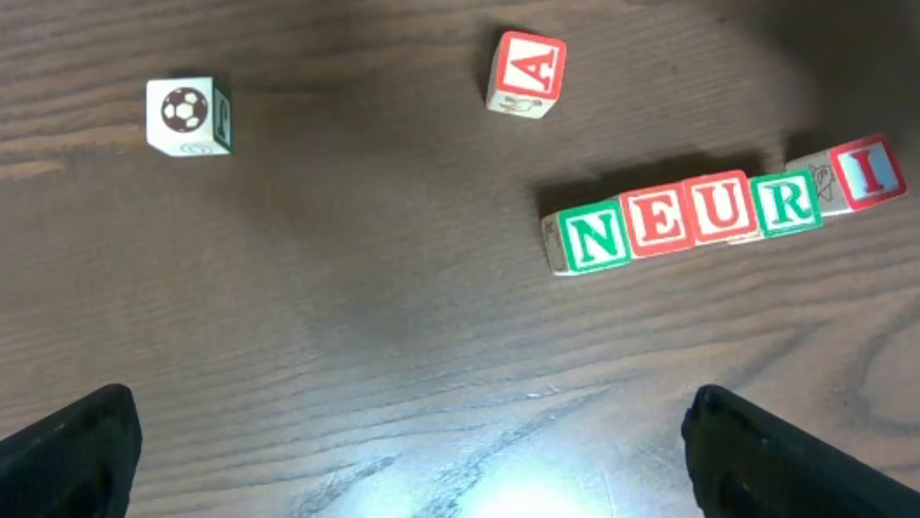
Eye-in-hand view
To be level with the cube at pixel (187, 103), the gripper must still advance 18.0 centimetres.
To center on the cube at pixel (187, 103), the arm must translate left.
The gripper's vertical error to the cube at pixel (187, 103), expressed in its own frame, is 0.8 centimetres up.
